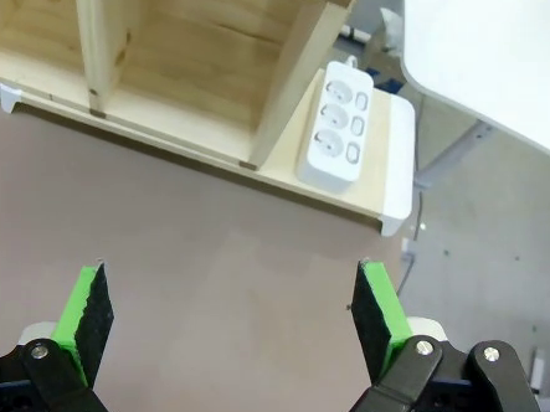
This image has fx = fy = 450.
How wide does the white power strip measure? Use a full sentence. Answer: The white power strip measures 2.7 in across.
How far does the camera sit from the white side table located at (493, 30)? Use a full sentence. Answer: The camera is separated from the white side table by 35.7 in.
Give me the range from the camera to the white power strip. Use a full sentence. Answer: The white power strip sits 21.3 in from the camera.
